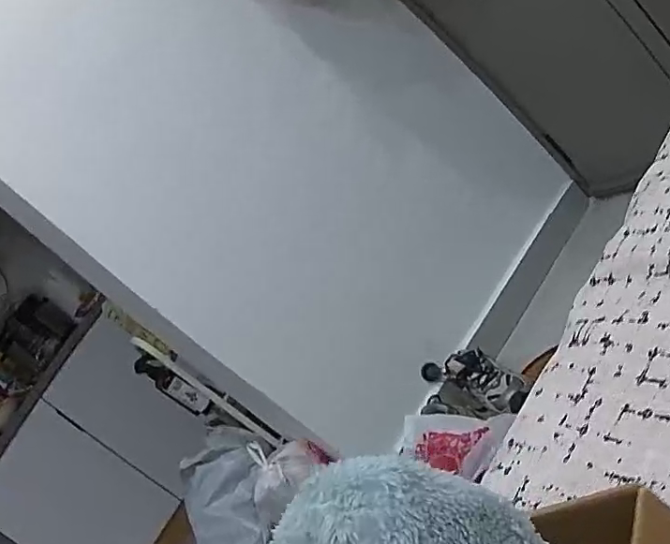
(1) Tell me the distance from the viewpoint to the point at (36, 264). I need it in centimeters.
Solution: Around 265.0 cm.
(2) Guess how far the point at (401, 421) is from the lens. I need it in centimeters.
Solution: 143.2 cm or so.
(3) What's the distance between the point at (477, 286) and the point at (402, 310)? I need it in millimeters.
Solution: About 199 mm.
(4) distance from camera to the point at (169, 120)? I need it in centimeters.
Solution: It's roughly 133.8 cm from the lens.
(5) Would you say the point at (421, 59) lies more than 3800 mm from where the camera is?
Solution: No
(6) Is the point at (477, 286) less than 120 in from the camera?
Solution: Yes
